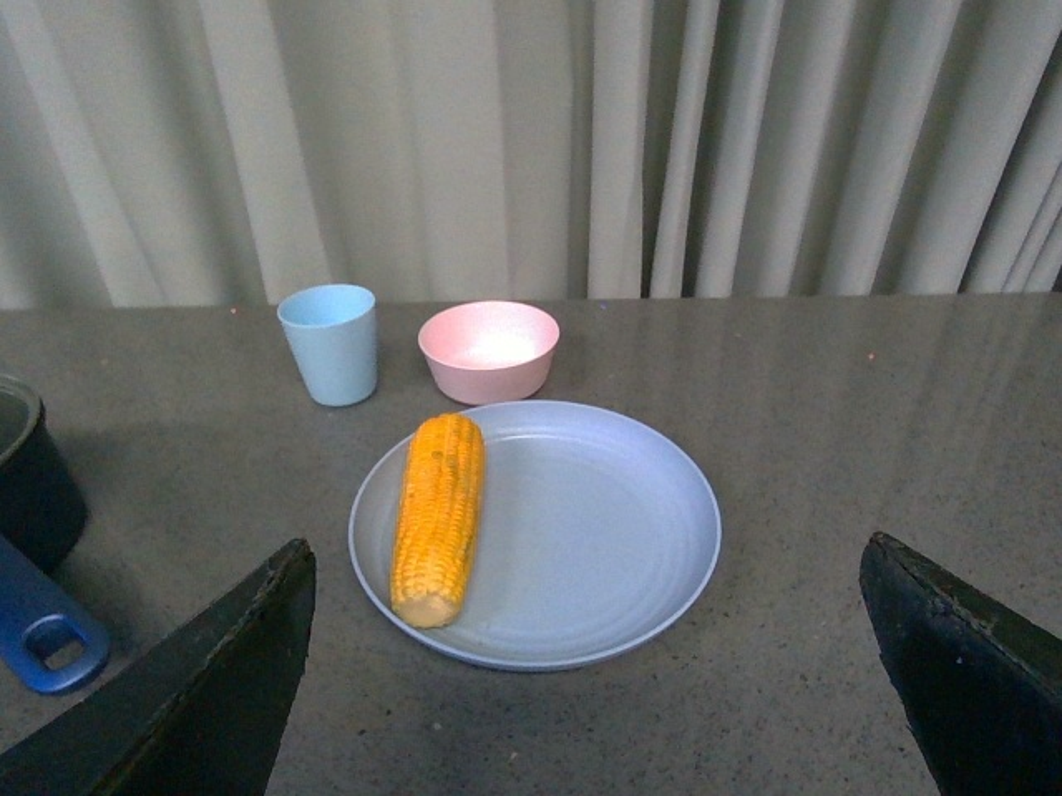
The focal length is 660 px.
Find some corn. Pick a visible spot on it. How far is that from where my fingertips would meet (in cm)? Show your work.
Where the fingertips would meet: at (583, 553), depth ≈ 10.0 cm
Corn: at (440, 516), depth ≈ 37.2 cm
Ahead = object depth - fingertip depth = 37.2 - 10.0 = 27.2 cm
Right of the fingertips ≈ -5.9 cm
Down from the fingertips ≈ 4.0 cm
Total distance = √(ahead² + right² + down²) = √(27.2² + (-5.9)² + 4.0²) = 28.1 cm
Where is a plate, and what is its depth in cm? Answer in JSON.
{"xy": [614, 531], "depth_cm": 42.0}
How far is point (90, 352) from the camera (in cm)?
63.4
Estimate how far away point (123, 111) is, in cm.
60.4
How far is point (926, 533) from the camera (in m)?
0.423
